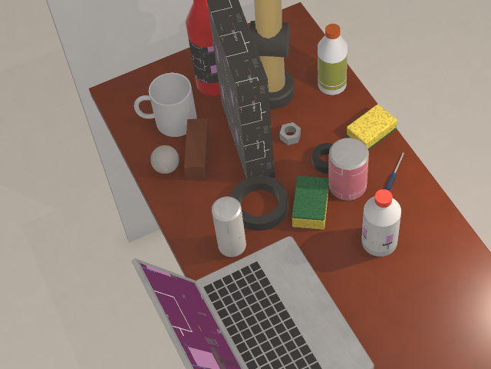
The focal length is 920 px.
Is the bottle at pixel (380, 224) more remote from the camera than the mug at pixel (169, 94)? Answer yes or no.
no

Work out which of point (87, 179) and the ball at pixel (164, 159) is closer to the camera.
the ball at pixel (164, 159)

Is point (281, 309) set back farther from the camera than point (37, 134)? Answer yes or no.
no

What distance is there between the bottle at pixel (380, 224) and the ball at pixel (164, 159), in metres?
0.46 meters

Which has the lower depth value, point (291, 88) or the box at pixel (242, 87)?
the box at pixel (242, 87)

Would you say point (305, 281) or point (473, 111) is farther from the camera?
point (473, 111)

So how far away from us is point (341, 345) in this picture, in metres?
1.61 meters

